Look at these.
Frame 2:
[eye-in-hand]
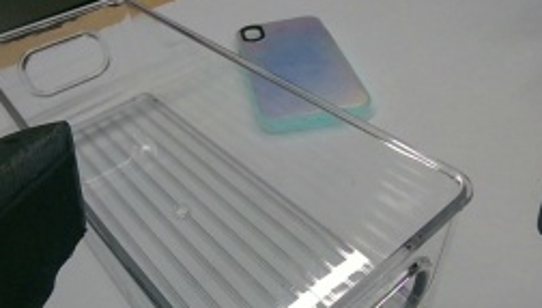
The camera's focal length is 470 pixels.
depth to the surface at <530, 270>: 20.1 centimeters
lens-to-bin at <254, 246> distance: 22.6 centimeters
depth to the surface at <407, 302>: 16.1 centimeters
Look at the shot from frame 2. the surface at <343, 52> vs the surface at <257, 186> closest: the surface at <257, 186>
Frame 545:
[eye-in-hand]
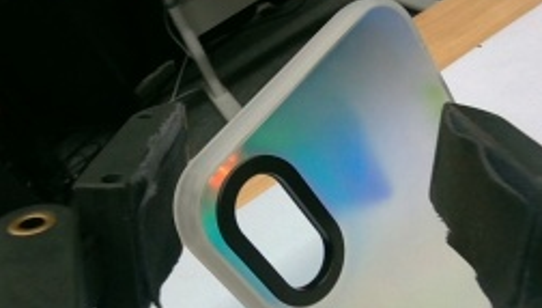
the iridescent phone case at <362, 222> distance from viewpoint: 11.6 centimeters
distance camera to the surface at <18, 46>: 144.7 centimeters
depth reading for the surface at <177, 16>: 143.6 centimeters
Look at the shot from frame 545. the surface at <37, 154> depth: 147.5 centimeters
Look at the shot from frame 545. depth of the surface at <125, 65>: 151.0 centimeters
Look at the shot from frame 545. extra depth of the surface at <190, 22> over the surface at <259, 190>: 125.1 centimeters
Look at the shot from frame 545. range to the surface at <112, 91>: 149.0 centimeters
